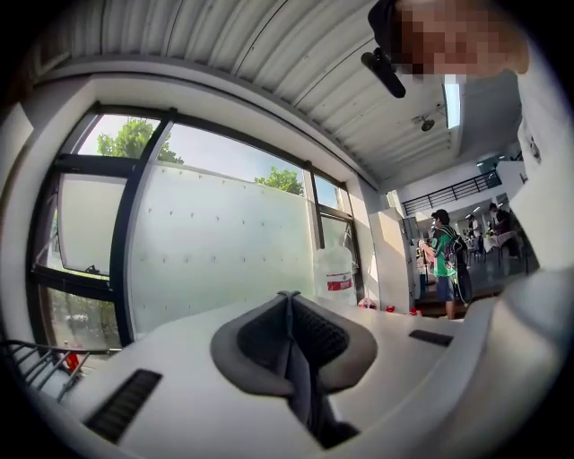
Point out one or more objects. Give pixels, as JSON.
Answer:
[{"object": "ribbed white ceiling", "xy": [269, 53]}]

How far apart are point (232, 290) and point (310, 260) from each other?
0.865 meters

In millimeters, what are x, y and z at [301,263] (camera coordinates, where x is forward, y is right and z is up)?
(1364, 155, -344)

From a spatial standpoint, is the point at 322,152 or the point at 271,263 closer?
the point at 271,263

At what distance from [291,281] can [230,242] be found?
66.0 centimetres

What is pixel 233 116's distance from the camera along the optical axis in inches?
39.94

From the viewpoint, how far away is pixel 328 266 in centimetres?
78.4

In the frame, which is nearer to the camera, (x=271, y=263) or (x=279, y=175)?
(x=271, y=263)

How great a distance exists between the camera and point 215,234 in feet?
3.049

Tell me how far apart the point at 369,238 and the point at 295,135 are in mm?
1748

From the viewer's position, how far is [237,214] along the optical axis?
1066mm

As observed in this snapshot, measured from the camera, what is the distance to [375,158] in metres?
2.025

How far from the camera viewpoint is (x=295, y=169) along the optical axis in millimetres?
1670

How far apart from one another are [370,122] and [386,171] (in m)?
1.461

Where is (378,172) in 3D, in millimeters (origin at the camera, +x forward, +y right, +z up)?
(2439, 1972, 1229)

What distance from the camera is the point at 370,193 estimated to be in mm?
2407

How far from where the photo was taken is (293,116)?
3.811 ft
